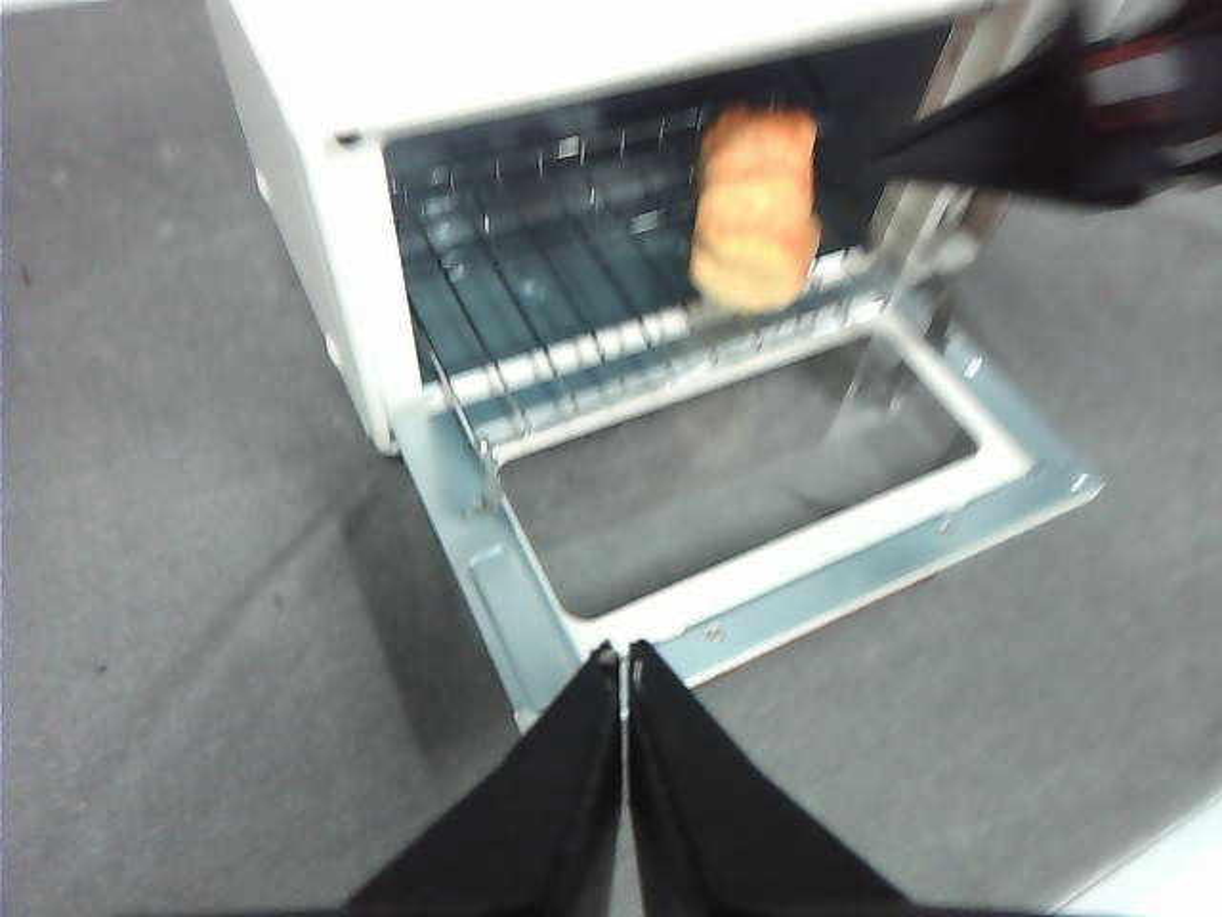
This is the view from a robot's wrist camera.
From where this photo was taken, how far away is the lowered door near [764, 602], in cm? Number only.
35.8
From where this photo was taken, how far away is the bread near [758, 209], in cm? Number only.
38.2
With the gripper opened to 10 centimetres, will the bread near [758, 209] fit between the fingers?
Yes.
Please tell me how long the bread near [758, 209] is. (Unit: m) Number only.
0.090
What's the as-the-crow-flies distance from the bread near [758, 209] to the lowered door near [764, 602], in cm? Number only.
17.1
